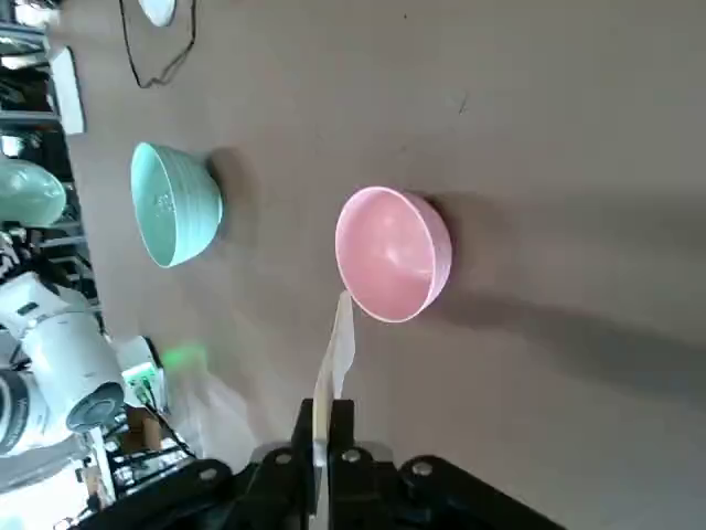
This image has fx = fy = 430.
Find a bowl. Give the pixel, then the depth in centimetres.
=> [386, 254], 42.4 centimetres
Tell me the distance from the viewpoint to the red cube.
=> Not found.
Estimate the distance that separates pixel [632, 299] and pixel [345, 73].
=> Approx. 33.4 centimetres.
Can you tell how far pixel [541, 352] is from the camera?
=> Approx. 34.1 centimetres.
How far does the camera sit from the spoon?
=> Approx. 17.4 centimetres.
